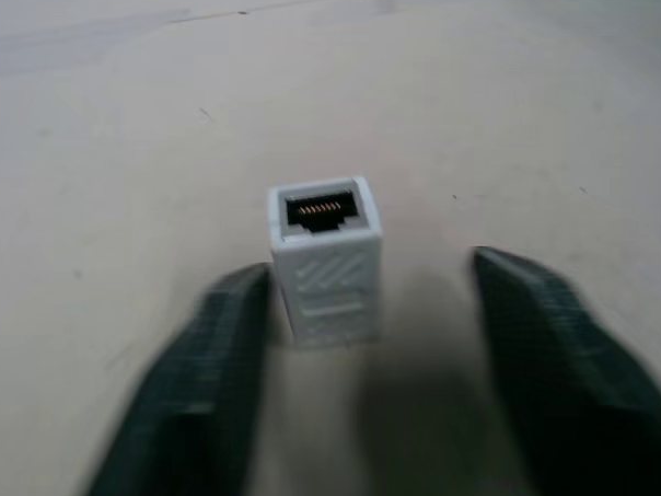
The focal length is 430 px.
Less than 5 centimetres between the lens and the point at (377, 313)?
Answer: no
Camera distance of the tiny white plastic coupler block at (324, 262)? No need to be exact.
Answer: Maybe 9 centimetres.
Could you estimate how far the point at (88, 364) is from the camera? No need to be exact.
Answer: I'd estimate 10 centimetres.
